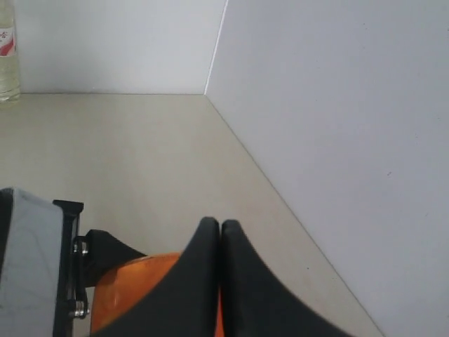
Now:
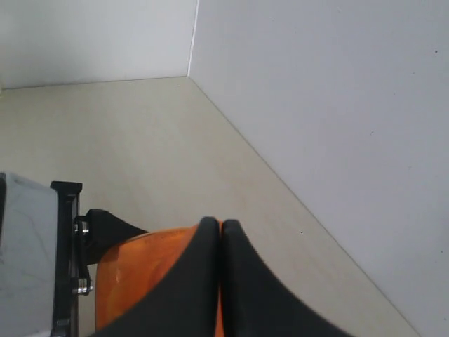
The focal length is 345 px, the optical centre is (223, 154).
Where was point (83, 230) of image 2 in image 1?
[83, 251]
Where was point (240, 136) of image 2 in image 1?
[251, 160]
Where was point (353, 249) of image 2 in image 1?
[360, 291]
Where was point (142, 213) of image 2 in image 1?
[144, 231]
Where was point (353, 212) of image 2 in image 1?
[363, 251]
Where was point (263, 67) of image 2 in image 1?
[281, 93]
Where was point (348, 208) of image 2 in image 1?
[357, 246]
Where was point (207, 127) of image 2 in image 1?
[219, 148]
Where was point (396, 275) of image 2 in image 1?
[403, 324]
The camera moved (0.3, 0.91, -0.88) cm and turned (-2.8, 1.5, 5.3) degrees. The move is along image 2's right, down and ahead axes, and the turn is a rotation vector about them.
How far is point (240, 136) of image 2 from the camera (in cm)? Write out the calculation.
In image 1: (251, 160)
Lens distortion: small
Without the rotation = (251, 160) rotated by (2.8, -1.5, -5.3) degrees = (242, 141)
Shift in y = 141 - 136 = 5 px, too small to triangulate
Estimated depth ≈ 64.4 cm
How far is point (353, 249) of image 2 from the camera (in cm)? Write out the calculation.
In image 1: (360, 291)
Lens distortion: small
Without the rotation = (360, 291) rotated by (2.8, -1.5, -5.3) degrees = (358, 258)
Shift in y = 258 - 249 = 9 px, too small to triangulate
Estimated depth ≈ 49.0 cm
